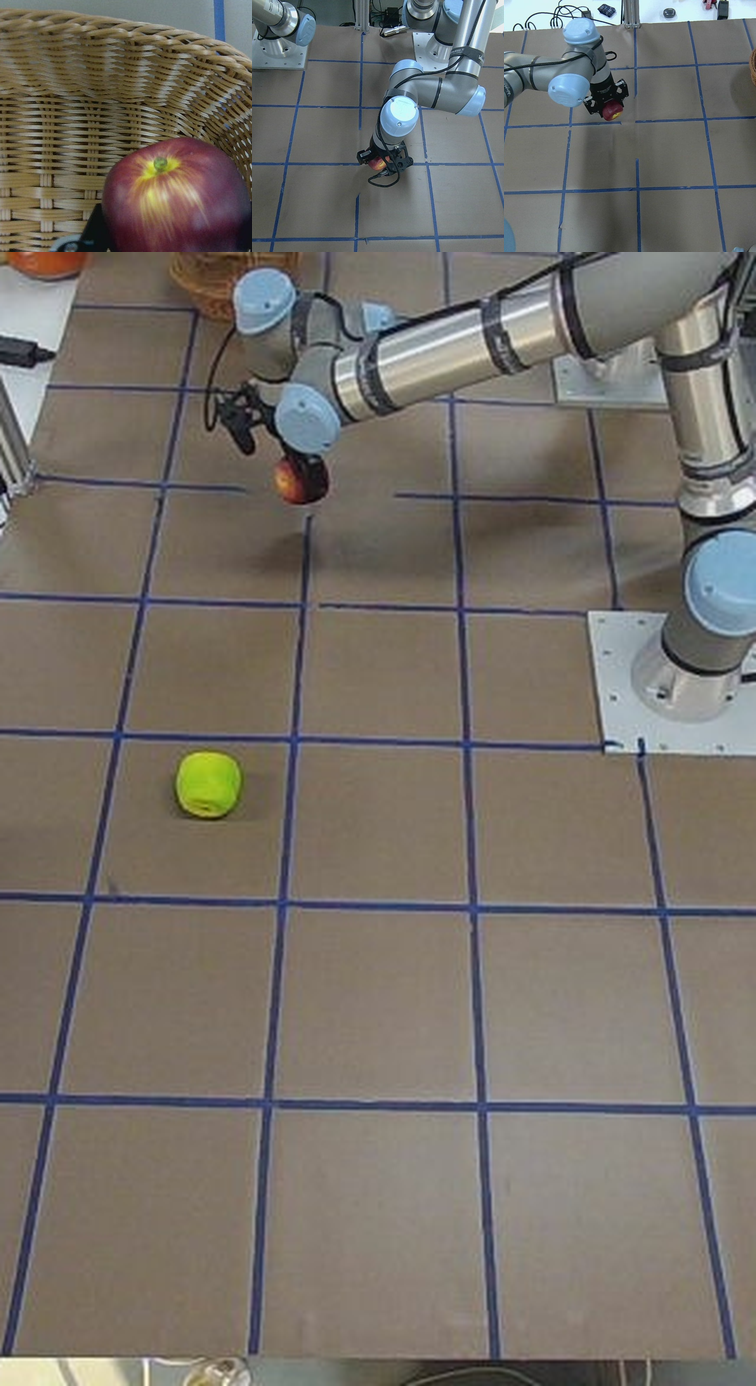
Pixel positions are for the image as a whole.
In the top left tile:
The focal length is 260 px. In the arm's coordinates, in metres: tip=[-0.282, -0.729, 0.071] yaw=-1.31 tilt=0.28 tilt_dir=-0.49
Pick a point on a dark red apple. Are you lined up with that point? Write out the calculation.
Dark red apple: pixel (176, 204)
Going straight down, the gripper lands at: (174, 212)
Gap right in the image: about -0.010 m
Gap up in the image: about 0.014 m
Image right, in the arm's axes = (cos(yaw), sin(yaw)) = (cos(-1.31), sin(-1.31)) = (0.258, -0.966)
Image up, in the arm's axes = (-sin(yaw), cos(yaw)) = (0.966, 0.258)
Move = gap right * image right + gap up * image up = -0.010 * (0.258, -0.966) + 0.014 * (0.966, 0.258) = (0.011, 0.013) m
New position = tip + move = (-0.282, -0.729) + (0.011, 0.013) = (-0.271, -0.716) m
Length of the move = sqrt(0.011^2 + 0.013^2) = 0.017 m
Lined up (within 0.02 m)? 0.017 < 0.02, so yes
